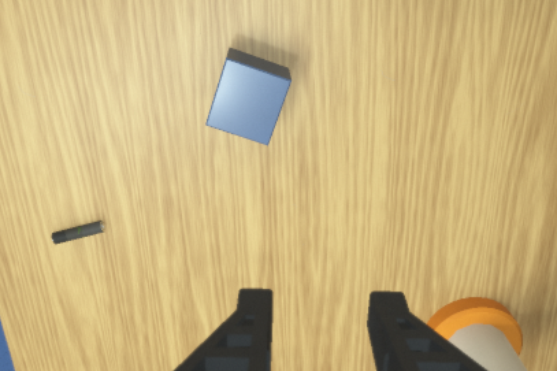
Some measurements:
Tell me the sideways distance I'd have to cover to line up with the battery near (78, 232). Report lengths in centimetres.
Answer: The lateral shift required before the jaws line up with the battery near (78, 232) is 18.2 cm left.
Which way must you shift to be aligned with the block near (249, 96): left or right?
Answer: With the gripper as reference, the block near (249, 96) sits to the left.
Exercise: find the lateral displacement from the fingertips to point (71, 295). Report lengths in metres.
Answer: The side-to-side move that centers the gripper on point (71, 295) is 0.201 m left.
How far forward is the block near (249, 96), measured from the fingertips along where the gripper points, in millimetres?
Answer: Along the gripper's pointing direction, the block near (249, 96) lies ahead of the fingertips by 276 mm.
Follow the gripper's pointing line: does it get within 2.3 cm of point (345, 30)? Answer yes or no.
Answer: No.
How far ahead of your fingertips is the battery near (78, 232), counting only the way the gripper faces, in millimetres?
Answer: For the fingertips to be even with the battery near (78, 232), the arm must advance 307 mm.
